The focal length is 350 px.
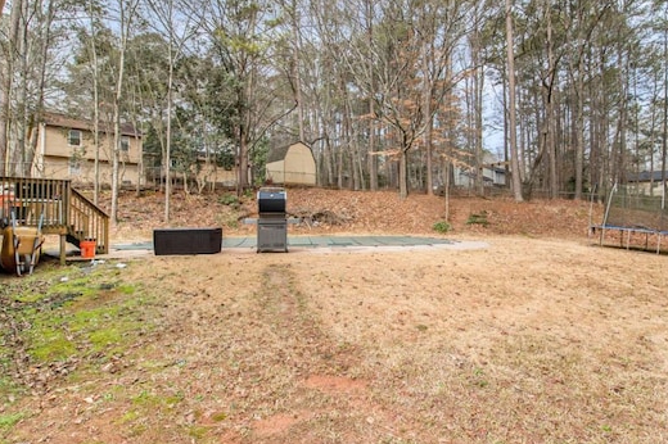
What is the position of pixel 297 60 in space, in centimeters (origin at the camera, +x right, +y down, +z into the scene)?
(-173, -776, 1690)

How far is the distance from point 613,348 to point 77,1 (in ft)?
50.9

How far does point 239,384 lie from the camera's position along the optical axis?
8.34ft

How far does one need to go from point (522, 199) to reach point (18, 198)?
15.8 metres

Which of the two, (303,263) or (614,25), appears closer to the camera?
(303,263)

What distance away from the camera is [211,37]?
14.0m

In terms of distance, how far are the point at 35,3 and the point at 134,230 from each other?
688 cm

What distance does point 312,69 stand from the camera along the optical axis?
19318 mm

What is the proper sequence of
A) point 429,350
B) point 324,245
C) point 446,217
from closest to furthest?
point 429,350 → point 324,245 → point 446,217

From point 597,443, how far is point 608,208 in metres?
9.46

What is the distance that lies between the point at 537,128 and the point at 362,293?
73.6 feet

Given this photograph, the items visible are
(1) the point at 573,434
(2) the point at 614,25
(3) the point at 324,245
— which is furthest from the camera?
(2) the point at 614,25

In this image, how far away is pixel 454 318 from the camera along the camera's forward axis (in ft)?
12.3

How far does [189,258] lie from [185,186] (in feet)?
32.2

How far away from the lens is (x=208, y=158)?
54.4 feet

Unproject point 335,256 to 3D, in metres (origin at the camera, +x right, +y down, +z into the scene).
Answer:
(0.05, 0.66, 7.01)

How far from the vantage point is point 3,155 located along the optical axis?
10105 mm

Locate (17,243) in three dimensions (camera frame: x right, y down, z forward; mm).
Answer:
(-4749, 308, 5617)

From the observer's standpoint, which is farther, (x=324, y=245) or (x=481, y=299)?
(x=324, y=245)

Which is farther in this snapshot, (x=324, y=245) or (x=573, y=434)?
(x=324, y=245)

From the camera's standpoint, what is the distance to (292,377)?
103 inches

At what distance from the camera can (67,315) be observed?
3.93 metres

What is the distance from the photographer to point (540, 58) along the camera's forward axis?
1753cm
